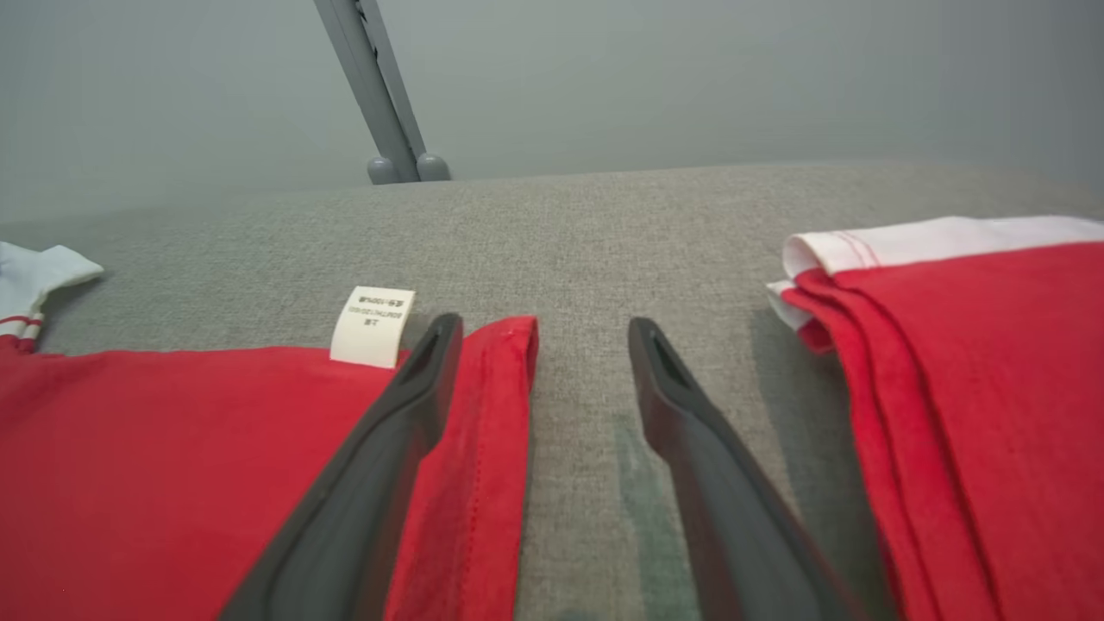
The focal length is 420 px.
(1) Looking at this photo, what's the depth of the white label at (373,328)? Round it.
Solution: Looks like 0.15 meters.
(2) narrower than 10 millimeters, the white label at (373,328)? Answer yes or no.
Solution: no
